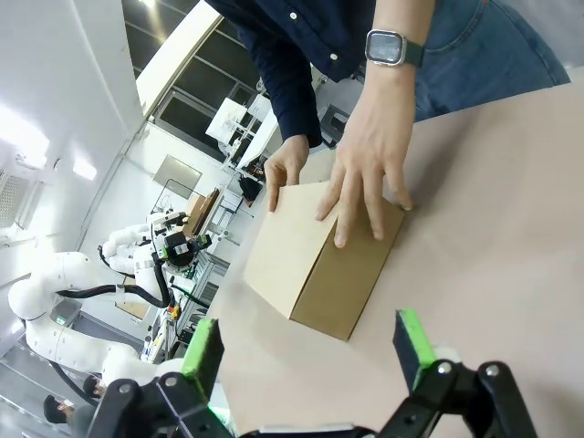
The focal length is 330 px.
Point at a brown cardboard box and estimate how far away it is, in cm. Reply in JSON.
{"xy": [317, 283], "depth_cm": 37.7}
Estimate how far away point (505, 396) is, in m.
0.08
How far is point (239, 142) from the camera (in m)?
4.70
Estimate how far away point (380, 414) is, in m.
0.28
